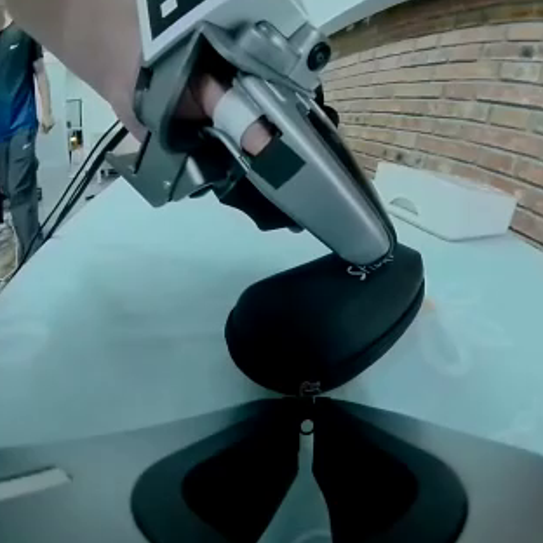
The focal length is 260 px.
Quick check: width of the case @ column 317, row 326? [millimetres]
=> 69 mm.
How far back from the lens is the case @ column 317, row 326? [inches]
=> 5.1 in.
